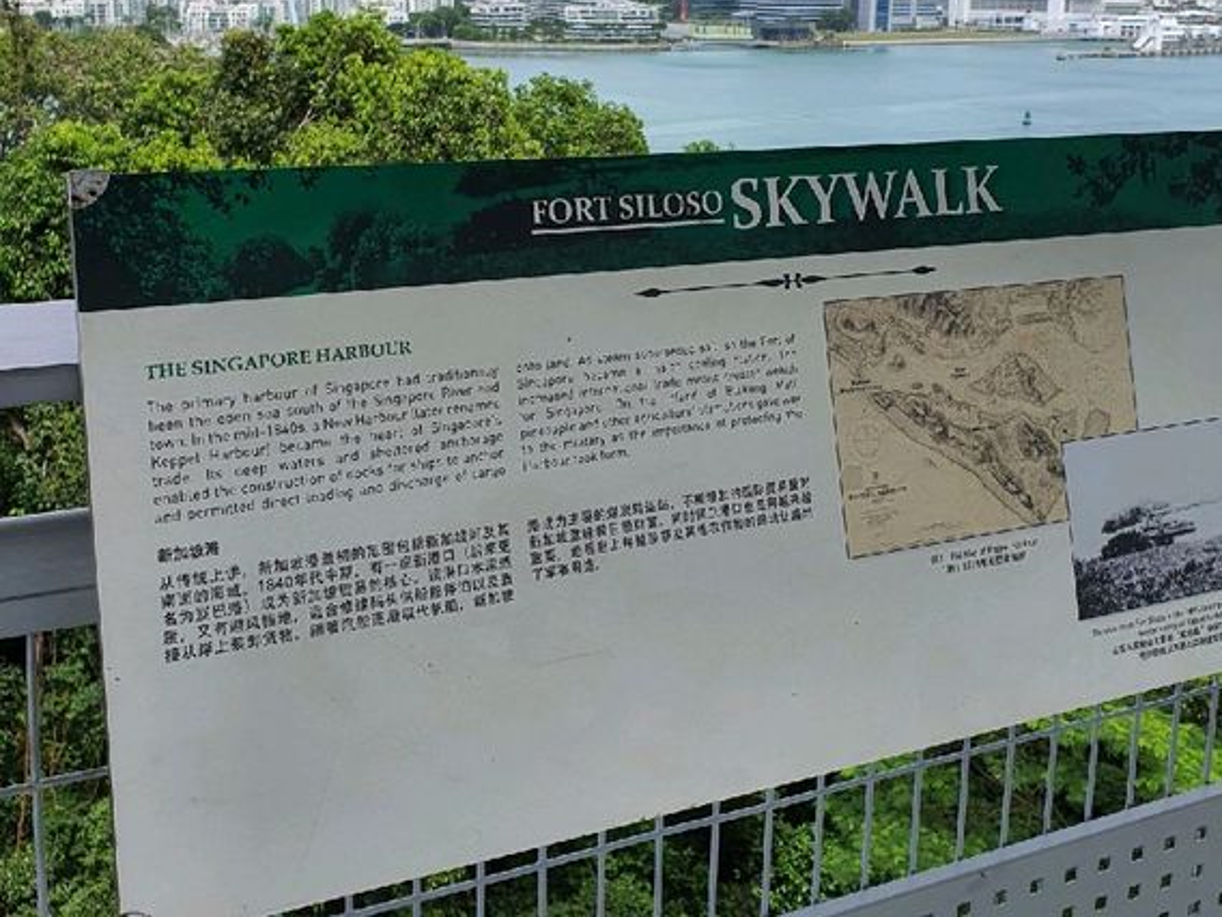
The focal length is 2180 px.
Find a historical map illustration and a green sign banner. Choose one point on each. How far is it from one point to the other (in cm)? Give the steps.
Historical map illustration: pixel (971, 405), depth ≈ 160.0 cm
Green sign banner: pixel (633, 216), depth ≈ 150.4 cm
Offset in the image plane ≈ 28.2 cm
Depth offset = 160.0 − 150.4 = 9.6 cm
Straight-line distance = √(offset in the image plane² + depth offset²) = √(28.2² + 9.6²) = 29.8 cm
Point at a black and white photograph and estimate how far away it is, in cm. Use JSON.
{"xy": [1169, 513], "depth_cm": 167.3}
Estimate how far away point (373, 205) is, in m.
1.431
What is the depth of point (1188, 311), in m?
1.689
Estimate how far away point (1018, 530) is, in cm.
161.8
